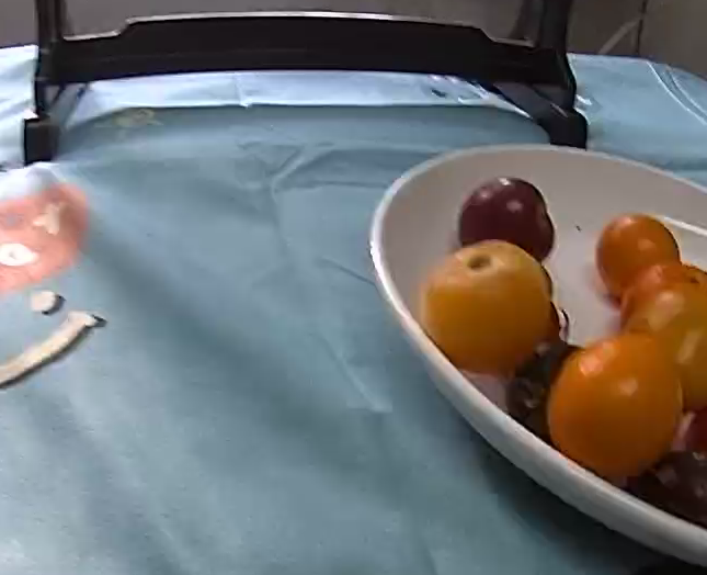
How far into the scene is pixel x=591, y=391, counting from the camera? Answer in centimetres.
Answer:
The depth is 15 centimetres.
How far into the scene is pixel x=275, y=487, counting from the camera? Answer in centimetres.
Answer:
The depth is 18 centimetres.
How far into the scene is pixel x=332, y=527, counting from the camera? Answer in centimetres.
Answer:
The depth is 17 centimetres.
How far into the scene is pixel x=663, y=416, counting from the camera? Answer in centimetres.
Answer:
The depth is 15 centimetres.
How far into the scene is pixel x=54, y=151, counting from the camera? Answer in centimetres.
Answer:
The depth is 36 centimetres.
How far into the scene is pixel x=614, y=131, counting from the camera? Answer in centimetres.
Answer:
The depth is 48 centimetres.
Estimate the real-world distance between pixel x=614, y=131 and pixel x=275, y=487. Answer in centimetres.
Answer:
About 41 centimetres, straight-line.
